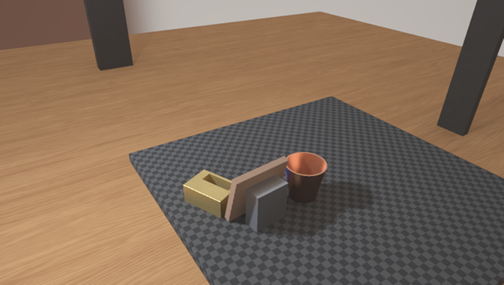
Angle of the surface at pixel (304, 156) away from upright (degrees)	10
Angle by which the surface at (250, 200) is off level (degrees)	90
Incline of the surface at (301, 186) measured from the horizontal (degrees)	81
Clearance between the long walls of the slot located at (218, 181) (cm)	2.5
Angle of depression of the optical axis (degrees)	31
